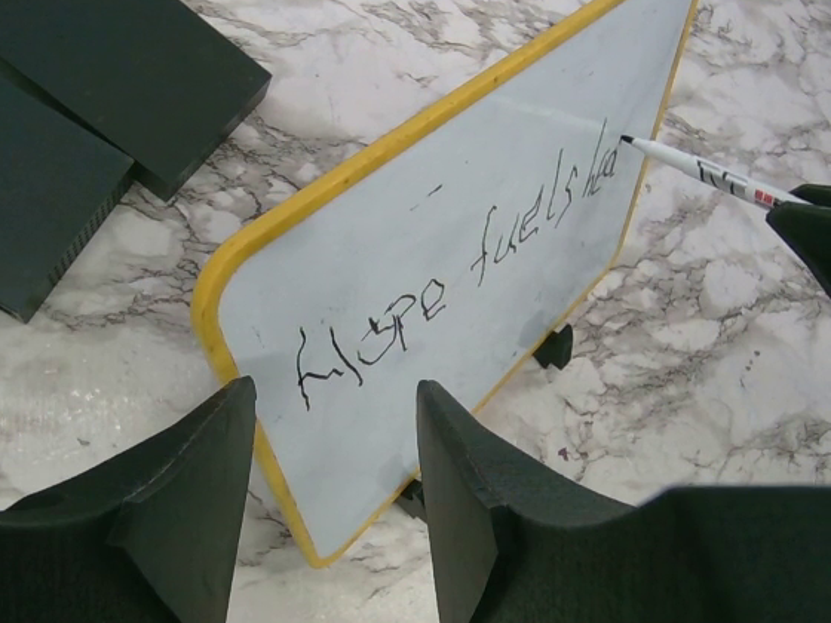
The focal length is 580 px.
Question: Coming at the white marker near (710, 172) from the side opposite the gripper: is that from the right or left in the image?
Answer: right

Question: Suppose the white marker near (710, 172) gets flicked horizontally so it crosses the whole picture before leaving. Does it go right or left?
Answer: left

